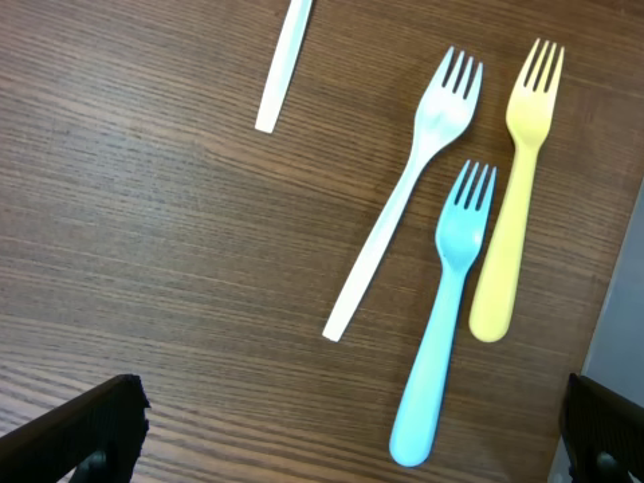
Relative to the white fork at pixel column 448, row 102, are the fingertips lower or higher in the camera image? lower
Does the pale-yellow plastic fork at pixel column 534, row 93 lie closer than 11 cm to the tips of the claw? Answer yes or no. no
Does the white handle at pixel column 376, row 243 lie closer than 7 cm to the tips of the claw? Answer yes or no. no
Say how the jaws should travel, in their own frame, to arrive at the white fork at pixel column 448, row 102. 4.8 cm right, 3.9 cm up, 15.8 cm forward
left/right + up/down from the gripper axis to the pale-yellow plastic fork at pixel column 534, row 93 9.7 cm right, 4.2 cm up
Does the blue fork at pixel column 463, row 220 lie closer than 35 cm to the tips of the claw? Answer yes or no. yes
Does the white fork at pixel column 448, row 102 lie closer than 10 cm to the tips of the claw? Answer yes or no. no
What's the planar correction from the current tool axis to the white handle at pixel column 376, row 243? 1.2 cm right, 2.8 cm down
